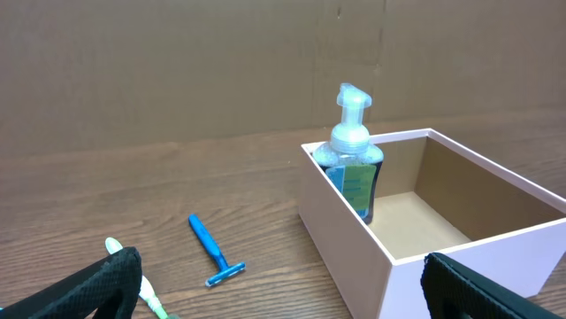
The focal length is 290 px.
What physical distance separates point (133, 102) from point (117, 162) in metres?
0.117

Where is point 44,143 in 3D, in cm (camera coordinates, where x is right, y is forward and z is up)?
(-45.5, 53.9, 3.1)

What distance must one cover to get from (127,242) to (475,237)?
1.376 ft

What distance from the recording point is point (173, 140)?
0.595 meters

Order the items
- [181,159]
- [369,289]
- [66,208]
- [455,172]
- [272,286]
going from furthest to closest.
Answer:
[181,159] > [66,208] > [455,172] > [272,286] > [369,289]

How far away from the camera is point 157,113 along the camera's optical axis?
56.3 cm

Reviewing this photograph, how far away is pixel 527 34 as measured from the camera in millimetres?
672

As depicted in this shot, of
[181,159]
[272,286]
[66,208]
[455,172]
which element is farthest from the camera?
[181,159]

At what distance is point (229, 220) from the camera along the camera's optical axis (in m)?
0.378

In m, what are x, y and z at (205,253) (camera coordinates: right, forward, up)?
(-0.090, 0.327, -0.106)

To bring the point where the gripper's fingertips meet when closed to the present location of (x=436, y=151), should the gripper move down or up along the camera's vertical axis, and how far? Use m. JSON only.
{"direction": "up", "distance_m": 0.045}

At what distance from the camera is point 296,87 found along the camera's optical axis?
603mm

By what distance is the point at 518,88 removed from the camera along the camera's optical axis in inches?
29.20

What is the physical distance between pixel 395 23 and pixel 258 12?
0.936 ft

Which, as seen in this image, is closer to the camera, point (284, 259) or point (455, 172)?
point (284, 259)

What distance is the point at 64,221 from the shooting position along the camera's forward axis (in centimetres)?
37.6

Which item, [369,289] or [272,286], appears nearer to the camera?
[369,289]

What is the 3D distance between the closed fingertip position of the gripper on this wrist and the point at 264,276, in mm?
224

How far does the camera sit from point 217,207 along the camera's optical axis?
40.3cm

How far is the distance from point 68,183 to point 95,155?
0.314 ft

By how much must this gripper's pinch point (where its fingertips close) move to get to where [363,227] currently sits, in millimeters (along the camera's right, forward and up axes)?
(64, 133, -19)

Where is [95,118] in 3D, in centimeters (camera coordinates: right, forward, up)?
(-35.6, 53.9, 8.0)

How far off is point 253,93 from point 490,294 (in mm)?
559

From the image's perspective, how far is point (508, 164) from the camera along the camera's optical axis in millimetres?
507

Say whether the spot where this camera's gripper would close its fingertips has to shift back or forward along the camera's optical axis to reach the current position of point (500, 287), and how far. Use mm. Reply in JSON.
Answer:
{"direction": "back", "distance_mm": 27}

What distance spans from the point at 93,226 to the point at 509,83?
94.4 centimetres

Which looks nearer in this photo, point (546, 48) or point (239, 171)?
point (239, 171)
